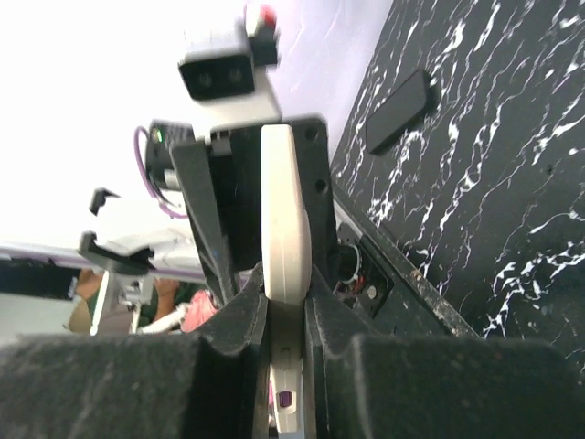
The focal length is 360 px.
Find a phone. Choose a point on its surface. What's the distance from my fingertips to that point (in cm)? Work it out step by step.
Where the fingertips would meet: pixel (289, 270), depth ≈ 14.9 cm
Phone: pixel (409, 104), depth ≈ 53.9 cm
Ahead = object depth - fingertip depth = 53.9 - 14.9 = 39.0 cm
Right of the fingertips ≈ 17.7 cm
Down from the fingertips ≈ -19.9 cm
Total distance = √(ahead² + right² + down²) = √(39.0² + 17.7² + (-19.9)²) = 47.2 cm
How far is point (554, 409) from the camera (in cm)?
3.0
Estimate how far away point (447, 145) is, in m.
0.463
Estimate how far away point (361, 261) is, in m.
0.592
